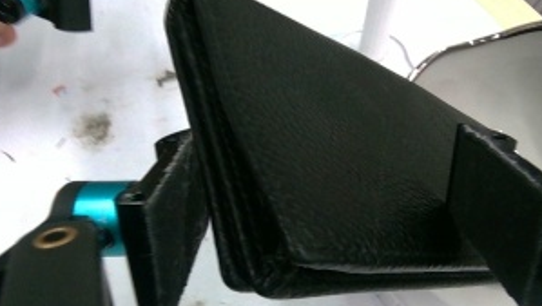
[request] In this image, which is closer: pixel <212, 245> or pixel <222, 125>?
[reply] Pixel <222, 125>
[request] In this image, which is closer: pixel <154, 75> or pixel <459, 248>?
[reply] Pixel <459, 248>
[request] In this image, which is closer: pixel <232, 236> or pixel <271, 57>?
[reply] Pixel <232, 236>
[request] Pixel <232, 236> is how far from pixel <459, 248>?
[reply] 58 millimeters
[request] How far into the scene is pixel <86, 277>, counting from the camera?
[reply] 62 millimeters
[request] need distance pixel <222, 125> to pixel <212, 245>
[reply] 145 millimeters
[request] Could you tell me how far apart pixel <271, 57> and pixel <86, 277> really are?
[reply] 73 millimeters
